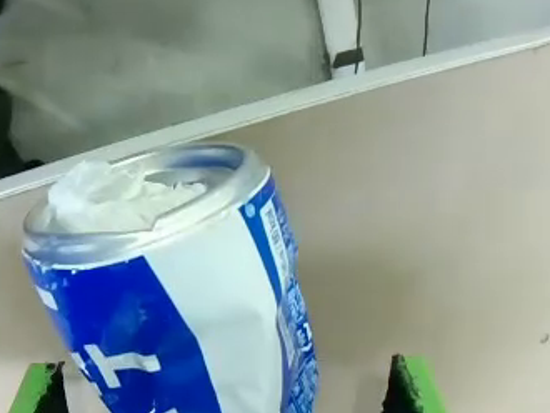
depth of pixel [142, 104]
Report lengths in cm.
Answer:
It's about 99.4cm away.
Distance of pixel [237, 24] from the lens? Report lengths in cm.
Answer:
Depth: 97.4cm.
What's the depth to pixel [445, 272]? Report lengths in cm.
Answer:
Roughly 16.7cm.
How far from the camera would you say pixel [175, 45] is? Report lengths in cm.
Answer:
About 97.1cm.
Looking at this photo, what's the depth of pixel [252, 333]? Report lengths in cm.
Answer:
Approximately 10.9cm.
In this picture, how far from the camera is pixel [164, 322]? Report lengths in cm.
Answer:
Approximately 10.4cm.
How far is it from pixel [252, 333] over to pixel [164, 322]? Report lengths in cm.
Answer:
About 1.7cm.
